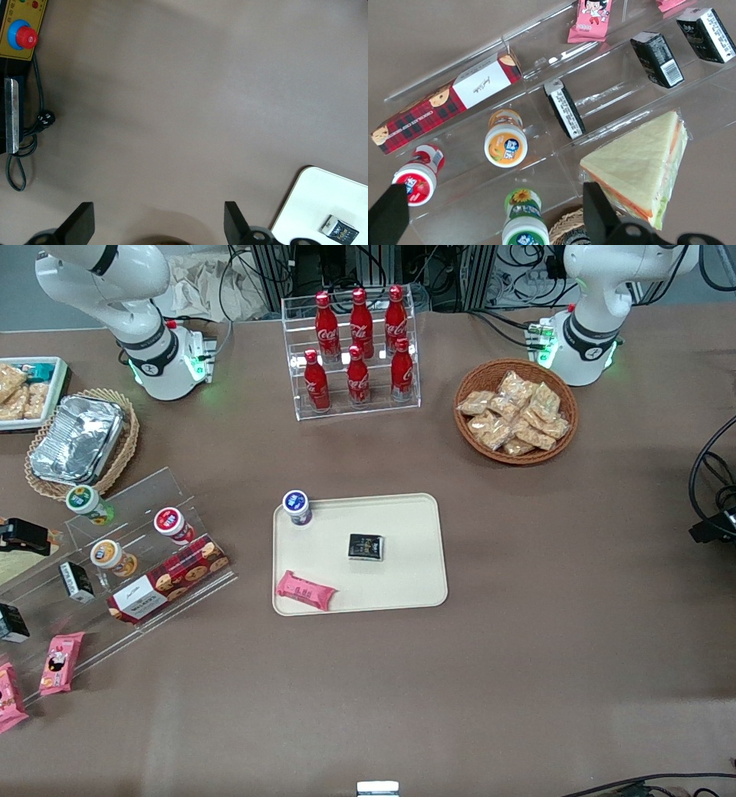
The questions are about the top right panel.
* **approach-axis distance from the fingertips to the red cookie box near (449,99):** 272 mm
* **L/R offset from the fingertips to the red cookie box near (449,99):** 89 mm to the left
